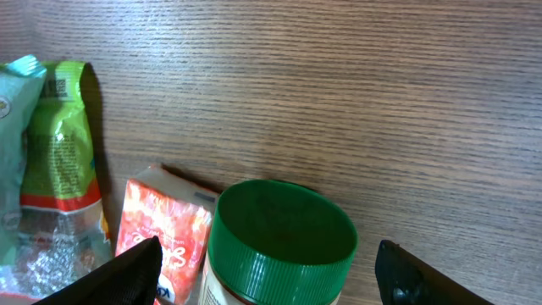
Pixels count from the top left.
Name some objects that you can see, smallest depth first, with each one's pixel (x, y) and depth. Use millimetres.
- green-lidded container: [271, 242]; 103 mm
- red snack packet: [168, 207]; 143 mm
- green snack bag: [63, 233]; 171 mm

